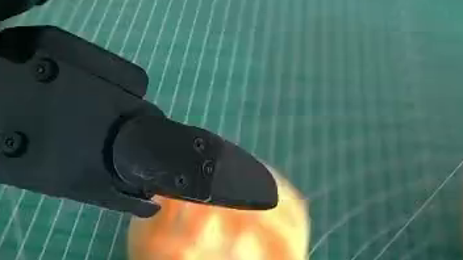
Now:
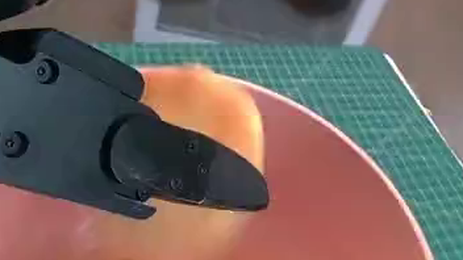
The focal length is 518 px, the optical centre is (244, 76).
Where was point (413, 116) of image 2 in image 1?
out of view
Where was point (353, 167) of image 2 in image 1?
out of view
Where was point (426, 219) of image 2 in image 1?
out of view
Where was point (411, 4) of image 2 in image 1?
out of view
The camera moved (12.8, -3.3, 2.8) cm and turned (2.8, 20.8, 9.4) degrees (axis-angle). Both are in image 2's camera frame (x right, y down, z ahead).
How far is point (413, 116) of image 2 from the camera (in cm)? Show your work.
Match in image 1: out of view, so can't triangulate
Depth ≈ 43.9 cm
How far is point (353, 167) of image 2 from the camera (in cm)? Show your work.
Match in image 1: out of view, so can't triangulate
Depth ≈ 24.8 cm
